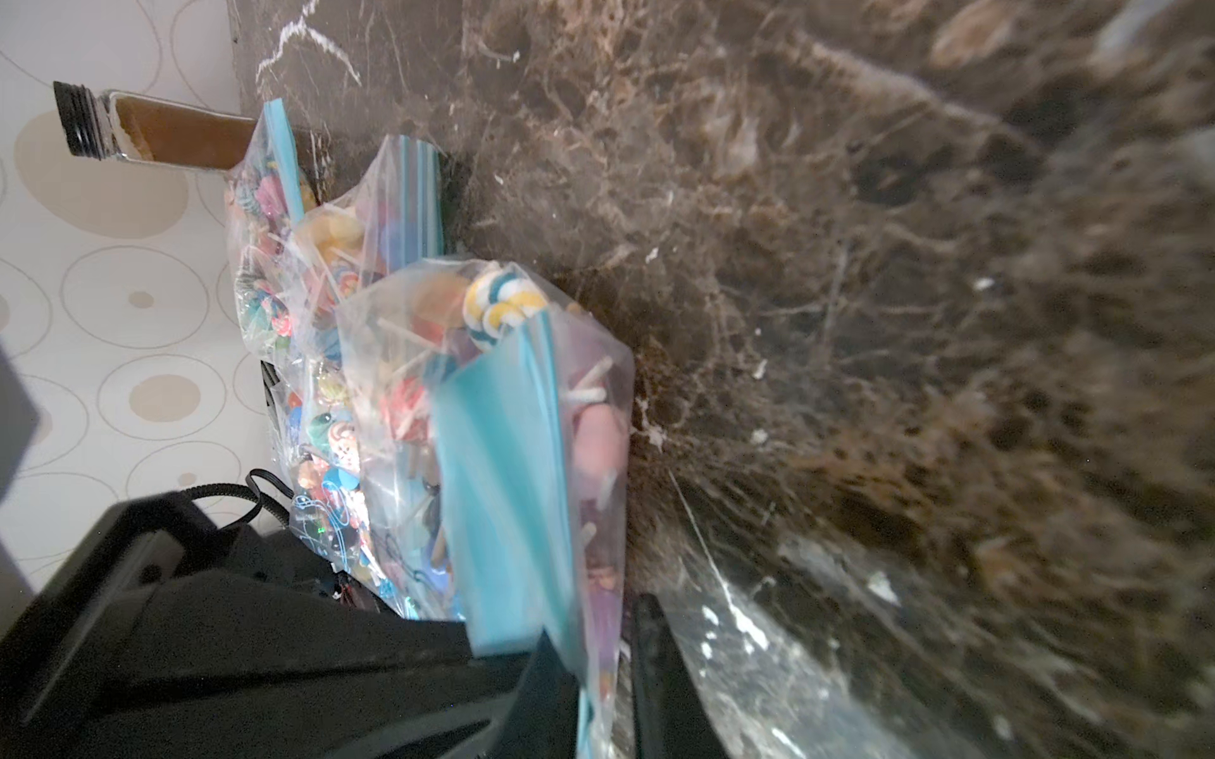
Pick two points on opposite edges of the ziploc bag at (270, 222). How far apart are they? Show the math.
Real size ≈ 14.6 cm
Edge pixels: (266, 103), (276, 364)
Apparent size = √((276 − 266)² + (364 − 103)²) = 261 px
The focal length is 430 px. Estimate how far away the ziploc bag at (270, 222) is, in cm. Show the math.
Distance from the camera = focal length × real size / apparent size = 430 × 14.6 / 261 = 24.1 cm
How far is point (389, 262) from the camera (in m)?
0.170
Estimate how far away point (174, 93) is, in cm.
40.4
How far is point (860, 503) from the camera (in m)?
0.080
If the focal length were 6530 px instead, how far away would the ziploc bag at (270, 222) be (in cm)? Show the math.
Distance from the camera = focal length × real size / apparent size = 6530 × 14.6 / 261 = 365.3 cm
